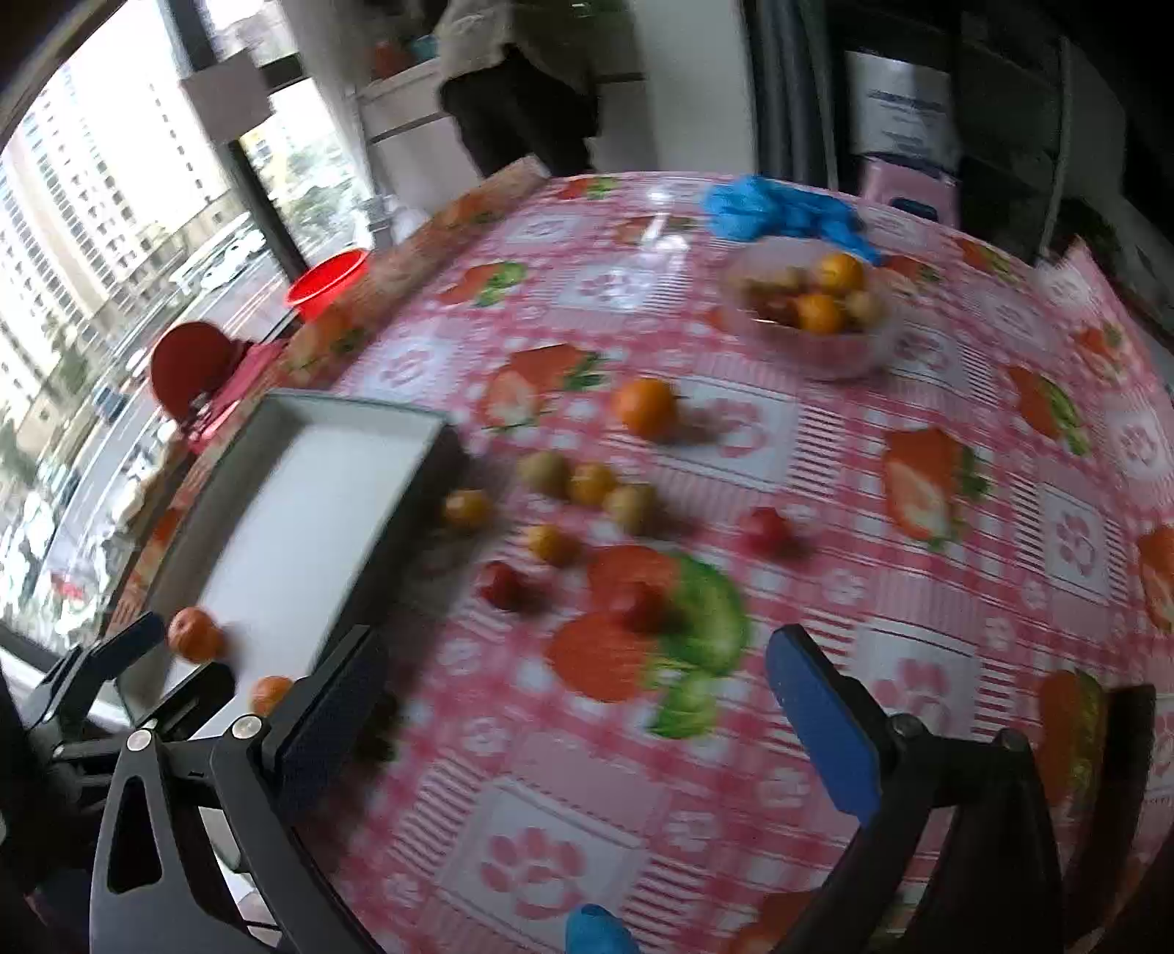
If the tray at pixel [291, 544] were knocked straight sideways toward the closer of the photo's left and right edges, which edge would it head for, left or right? left
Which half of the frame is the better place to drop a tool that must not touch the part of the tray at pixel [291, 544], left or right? right
